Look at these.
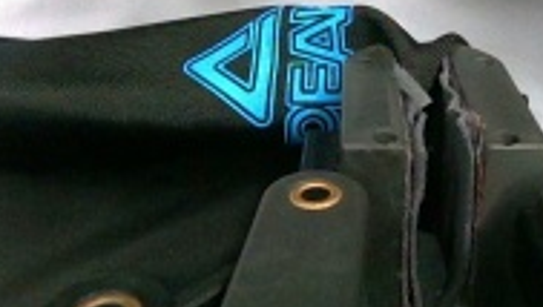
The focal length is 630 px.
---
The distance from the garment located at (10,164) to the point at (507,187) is 14 centimetres.
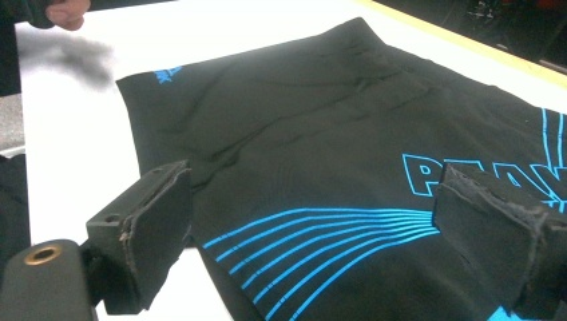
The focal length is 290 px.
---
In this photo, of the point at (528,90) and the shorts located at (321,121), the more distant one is the point at (528,90).
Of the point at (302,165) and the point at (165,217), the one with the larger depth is the point at (302,165).
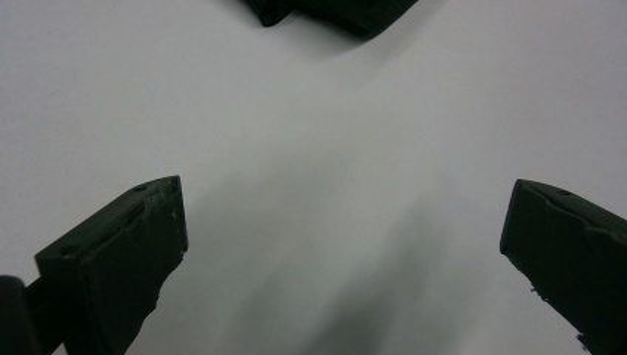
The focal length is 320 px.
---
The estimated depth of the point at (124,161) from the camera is 15 centimetres.
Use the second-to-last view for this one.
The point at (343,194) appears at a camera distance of 20 centimetres.
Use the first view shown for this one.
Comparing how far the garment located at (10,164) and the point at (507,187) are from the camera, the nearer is the point at (507,187).
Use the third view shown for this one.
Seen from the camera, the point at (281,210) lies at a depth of 15 centimetres.
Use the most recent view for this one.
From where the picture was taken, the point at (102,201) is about 14 centimetres away.
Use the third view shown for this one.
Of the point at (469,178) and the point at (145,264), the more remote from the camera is the point at (469,178).
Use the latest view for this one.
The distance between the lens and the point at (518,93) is 19 centimetres.
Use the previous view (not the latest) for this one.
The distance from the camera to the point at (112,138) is 24 centimetres.
